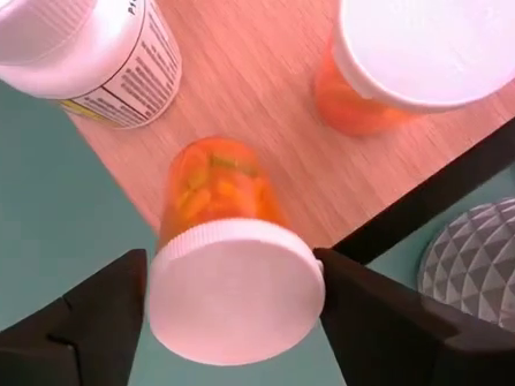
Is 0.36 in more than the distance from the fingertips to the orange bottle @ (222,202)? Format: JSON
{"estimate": false}

